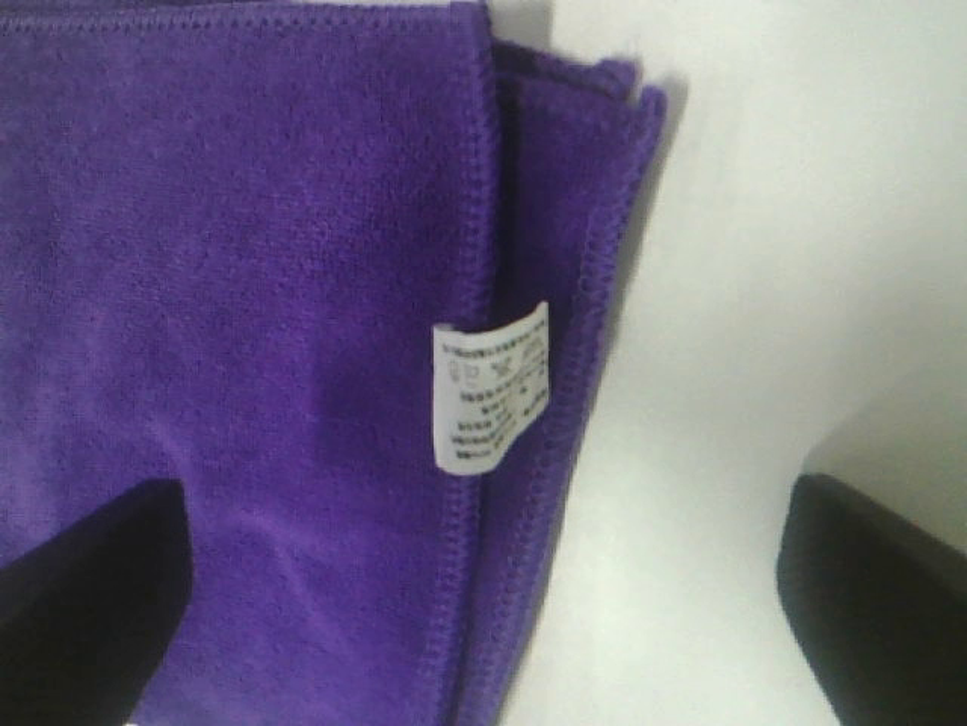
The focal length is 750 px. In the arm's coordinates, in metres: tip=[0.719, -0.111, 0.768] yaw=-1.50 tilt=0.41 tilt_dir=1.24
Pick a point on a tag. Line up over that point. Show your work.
Tag: at (491, 390)
Where the gripper would land: (536, 470)
Gap right in the image ~ -0.004 m
Gap up in the image ~ 0.020 m
Image right, in the arm's axes = (cos(yaw), sin(yaw)) = (cos(-1.50), sin(-1.50)) = (0.071, -0.997)
Image up, in the arm's axes = (-sin(yaw), cos(yaw)) = (0.997, 0.071)
Move = gap right * image right + gap up * image up = -0.004 * (0.071, -0.997) + 0.020 * (0.997, 0.071) = (0.020, 0.005) m
New position = tip + move = (0.719, -0.111) + (0.020, 0.005) = (0.739, -0.106) m
Length of the move = sqrt(0.020**2 + 0.005**2) = 0.021 m
Lined up to begin with (within 0.02 m)? 0.021 >= 0.02, so no
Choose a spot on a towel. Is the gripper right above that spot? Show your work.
Towel: at (240, 347)
Where the gripper would land: (536, 470)
Gap right in the image ~ -0.066 m
Gap up in the image ~ 0.019 m
Image right, in the arm's axes = (cos(yaw), sin(yaw)) = (cos(-1.50), sin(-1.50)) = (0.071, -0.997)
Image up, in the arm's axes = (-sin(yaw), cos(yaw)) = (0.997, 0.071)
Move = gap right * image right + gap up * image up = -0.066 * (0.071, -0.997) + 0.019 * (0.997, 0.071) = (0.014, 0.067) m
New position = tip + move = (0.719, -0.111) + (0.014, 0.067) = (0.733, -0.044) m
Length of the move = sqrt(0.014**2 + 0.067**2) = 0.068 m
Lined up (within 0.02 m)? 0.068 >= 0.02, so no
